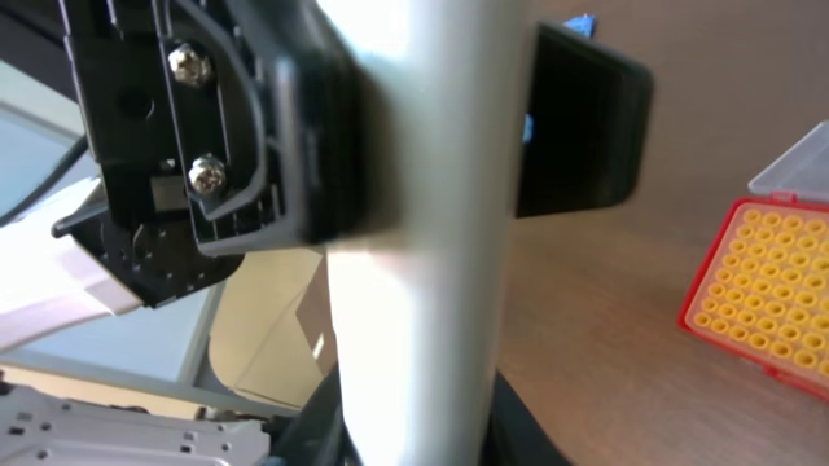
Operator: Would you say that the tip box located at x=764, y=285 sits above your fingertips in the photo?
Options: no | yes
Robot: yes
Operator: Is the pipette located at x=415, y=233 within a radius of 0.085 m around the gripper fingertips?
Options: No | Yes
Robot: Yes
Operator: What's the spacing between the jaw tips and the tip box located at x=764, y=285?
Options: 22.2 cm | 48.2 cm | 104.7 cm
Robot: 22.2 cm
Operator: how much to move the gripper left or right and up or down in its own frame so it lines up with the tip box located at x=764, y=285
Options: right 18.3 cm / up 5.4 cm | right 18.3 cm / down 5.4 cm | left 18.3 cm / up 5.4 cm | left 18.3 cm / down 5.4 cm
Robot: right 18.3 cm / down 5.4 cm
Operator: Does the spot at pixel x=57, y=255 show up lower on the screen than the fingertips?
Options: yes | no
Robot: no
